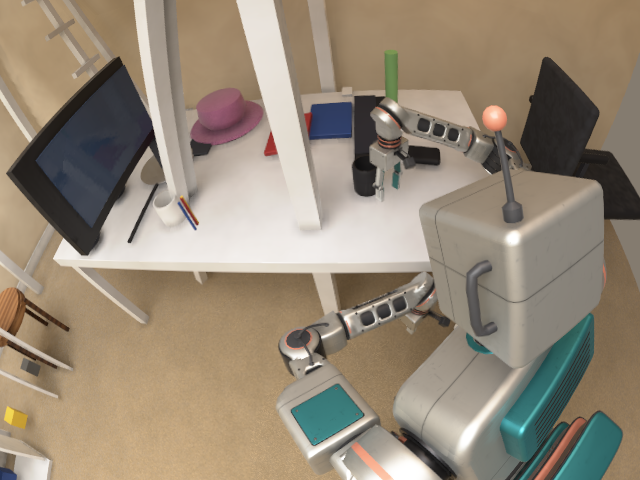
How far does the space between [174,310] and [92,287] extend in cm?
79.1

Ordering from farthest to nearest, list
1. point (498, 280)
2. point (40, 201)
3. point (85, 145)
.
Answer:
point (85, 145) > point (40, 201) > point (498, 280)

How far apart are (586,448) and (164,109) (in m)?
1.345

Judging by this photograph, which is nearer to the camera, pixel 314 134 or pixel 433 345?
pixel 314 134

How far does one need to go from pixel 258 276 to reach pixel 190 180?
825mm

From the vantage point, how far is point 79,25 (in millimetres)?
1331

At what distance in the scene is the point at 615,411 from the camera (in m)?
1.051

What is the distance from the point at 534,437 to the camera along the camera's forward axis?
35.0 cm

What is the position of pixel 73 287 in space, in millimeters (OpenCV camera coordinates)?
(-1834, 353, 1982)

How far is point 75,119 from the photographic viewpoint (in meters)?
0.776

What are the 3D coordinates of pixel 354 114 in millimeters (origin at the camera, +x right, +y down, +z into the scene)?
(149, -541, 1358)

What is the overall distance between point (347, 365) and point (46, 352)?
2.061 meters

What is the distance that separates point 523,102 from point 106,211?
7.164 ft

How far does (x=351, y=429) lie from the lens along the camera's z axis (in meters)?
0.483

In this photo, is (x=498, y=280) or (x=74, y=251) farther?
(x=74, y=251)

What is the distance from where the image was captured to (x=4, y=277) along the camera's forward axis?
1832mm

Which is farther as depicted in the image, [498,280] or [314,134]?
[314,134]

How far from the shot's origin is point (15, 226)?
1965 mm

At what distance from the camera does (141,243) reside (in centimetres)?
111.4

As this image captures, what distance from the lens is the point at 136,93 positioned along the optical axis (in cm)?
105.9

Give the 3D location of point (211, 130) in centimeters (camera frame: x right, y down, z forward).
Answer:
(-51.3, -51.8, 145.7)

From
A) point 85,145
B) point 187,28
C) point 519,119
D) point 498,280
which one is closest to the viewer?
point 498,280

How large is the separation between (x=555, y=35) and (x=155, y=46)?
6.185ft
